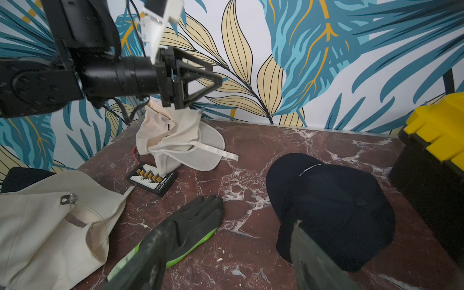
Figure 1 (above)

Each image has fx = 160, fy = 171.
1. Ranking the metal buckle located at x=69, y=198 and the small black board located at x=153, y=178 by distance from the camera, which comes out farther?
the small black board
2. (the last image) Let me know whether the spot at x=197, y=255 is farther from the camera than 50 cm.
no
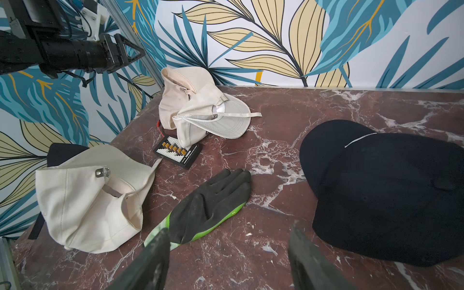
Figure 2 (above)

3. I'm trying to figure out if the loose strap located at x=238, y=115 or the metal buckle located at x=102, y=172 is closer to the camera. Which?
the metal buckle
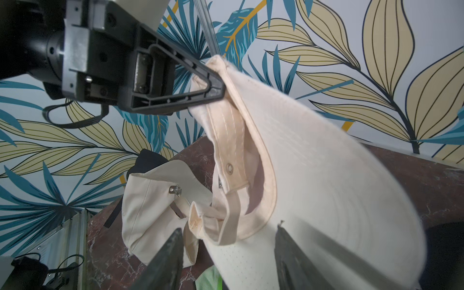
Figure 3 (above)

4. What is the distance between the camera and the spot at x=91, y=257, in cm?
about 43.5 cm
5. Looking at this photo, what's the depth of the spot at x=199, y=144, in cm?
about 68.4 cm
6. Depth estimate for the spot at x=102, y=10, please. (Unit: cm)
about 10.7 cm
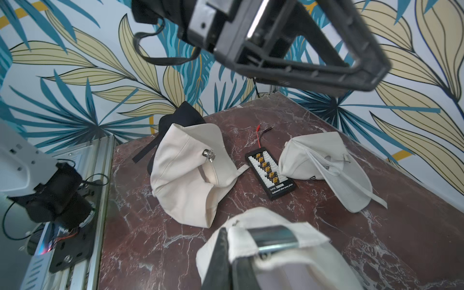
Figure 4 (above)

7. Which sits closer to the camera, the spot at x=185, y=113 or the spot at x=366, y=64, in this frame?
the spot at x=366, y=64
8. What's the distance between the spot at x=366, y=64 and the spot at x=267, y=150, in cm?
about 40.4 cm
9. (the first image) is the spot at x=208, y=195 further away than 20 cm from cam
yes
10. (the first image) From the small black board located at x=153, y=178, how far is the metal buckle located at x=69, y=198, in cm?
about 17.1 cm
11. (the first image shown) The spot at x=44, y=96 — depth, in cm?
about 19.6 cm
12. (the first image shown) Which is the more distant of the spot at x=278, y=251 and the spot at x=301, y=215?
the spot at x=278, y=251
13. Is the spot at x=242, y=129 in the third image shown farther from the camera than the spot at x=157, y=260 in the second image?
yes
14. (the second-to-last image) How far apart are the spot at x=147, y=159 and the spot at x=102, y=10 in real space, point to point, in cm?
about 36.2 cm
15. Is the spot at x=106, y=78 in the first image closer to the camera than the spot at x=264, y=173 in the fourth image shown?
yes
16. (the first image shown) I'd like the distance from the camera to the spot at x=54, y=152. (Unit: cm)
about 58.3 cm
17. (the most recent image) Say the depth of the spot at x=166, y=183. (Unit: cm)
about 36.3 cm
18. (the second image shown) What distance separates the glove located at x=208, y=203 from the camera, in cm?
about 33.6 cm
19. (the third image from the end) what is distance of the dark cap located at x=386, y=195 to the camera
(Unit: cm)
about 17.6 cm
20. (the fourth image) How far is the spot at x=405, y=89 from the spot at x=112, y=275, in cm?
about 73.7 cm
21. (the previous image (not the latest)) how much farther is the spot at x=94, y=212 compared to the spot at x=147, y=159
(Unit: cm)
about 19.9 cm
